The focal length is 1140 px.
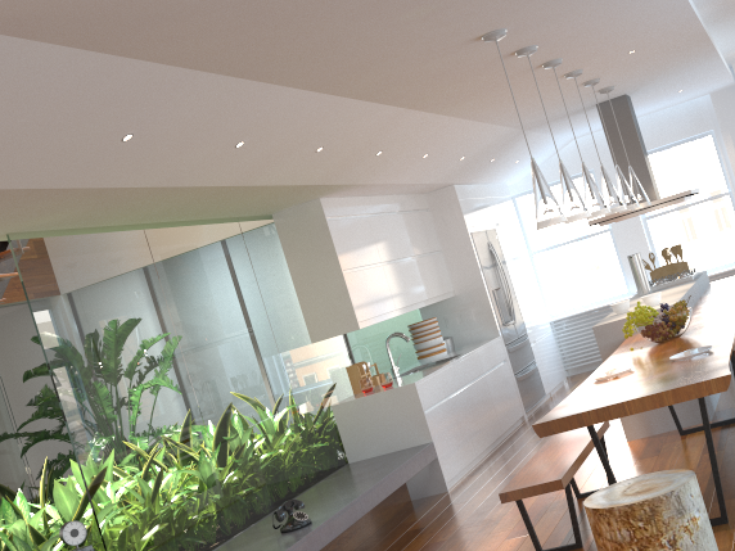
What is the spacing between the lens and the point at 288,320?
26.5ft

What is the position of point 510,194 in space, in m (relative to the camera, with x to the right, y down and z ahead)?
(1.63, -0.92, 12.88)

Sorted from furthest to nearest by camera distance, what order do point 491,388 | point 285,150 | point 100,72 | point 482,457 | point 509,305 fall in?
point 509,305
point 491,388
point 482,457
point 285,150
point 100,72

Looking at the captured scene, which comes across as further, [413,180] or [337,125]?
[413,180]

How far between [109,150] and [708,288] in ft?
21.1

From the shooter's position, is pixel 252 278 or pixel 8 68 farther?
pixel 252 278

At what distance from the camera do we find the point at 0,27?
3463mm

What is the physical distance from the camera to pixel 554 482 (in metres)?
5.26

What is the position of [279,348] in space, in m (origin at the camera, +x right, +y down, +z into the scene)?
(-0.60, 0.50, 7.84)

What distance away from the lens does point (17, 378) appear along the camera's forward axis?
909 cm

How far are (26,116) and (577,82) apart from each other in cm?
499

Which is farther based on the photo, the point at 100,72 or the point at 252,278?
the point at 252,278

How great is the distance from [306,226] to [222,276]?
102cm

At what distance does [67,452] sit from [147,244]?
3319mm

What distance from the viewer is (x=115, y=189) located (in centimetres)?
528

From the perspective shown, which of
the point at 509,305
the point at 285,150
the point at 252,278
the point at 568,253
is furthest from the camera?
the point at 568,253

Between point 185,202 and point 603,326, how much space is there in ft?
10.0

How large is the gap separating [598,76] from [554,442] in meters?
3.08

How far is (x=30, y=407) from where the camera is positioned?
9.12m

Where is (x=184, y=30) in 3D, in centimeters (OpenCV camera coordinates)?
(-63, -85, 403)

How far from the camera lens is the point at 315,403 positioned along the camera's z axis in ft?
26.5

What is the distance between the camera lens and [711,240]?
40.2ft

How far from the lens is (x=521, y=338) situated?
10.9 metres
